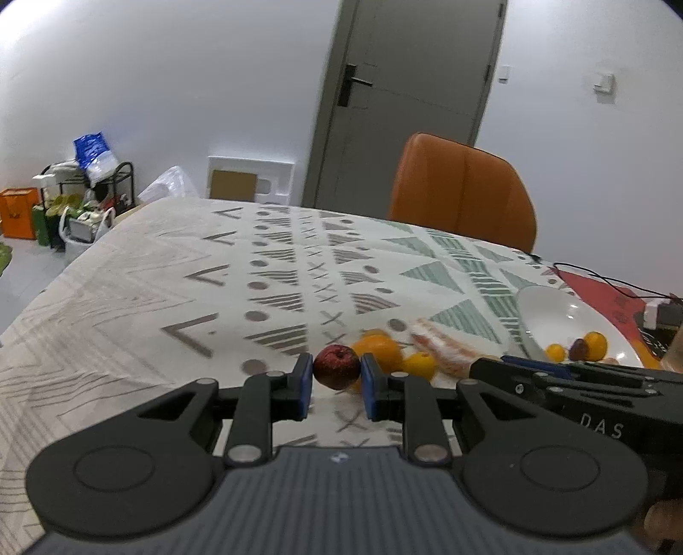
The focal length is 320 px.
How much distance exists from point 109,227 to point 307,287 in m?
1.49

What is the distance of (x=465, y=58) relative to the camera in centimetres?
129.1

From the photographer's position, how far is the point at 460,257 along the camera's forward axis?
1.438 feet

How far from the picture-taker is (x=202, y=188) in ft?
5.08

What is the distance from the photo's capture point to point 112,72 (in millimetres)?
1093

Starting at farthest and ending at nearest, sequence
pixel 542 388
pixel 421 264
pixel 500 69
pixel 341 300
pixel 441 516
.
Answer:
pixel 500 69, pixel 421 264, pixel 341 300, pixel 542 388, pixel 441 516

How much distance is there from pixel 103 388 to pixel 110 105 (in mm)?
1845

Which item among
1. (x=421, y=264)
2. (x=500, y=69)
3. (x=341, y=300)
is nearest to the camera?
(x=341, y=300)

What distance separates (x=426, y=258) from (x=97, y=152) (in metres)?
1.75

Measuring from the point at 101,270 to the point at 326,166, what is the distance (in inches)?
57.86

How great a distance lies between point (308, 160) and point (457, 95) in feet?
2.95

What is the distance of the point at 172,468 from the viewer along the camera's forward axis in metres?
0.05

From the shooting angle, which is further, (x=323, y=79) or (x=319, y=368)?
(x=323, y=79)

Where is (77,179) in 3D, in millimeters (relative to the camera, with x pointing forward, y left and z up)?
(1263, 1468, 593)

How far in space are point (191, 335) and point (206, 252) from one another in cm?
13.3

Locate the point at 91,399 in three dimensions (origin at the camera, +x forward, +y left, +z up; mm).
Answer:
(149, 160, -74)

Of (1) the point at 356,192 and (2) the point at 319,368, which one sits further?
(1) the point at 356,192

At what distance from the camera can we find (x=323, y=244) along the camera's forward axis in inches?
15.29

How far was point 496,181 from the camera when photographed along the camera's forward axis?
770 mm

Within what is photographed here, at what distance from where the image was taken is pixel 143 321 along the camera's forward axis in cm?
21.7

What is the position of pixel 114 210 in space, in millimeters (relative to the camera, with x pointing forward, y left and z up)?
(1343, 1188, 397)

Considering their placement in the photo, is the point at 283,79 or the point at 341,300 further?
the point at 283,79

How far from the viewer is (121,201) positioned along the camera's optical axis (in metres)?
1.44
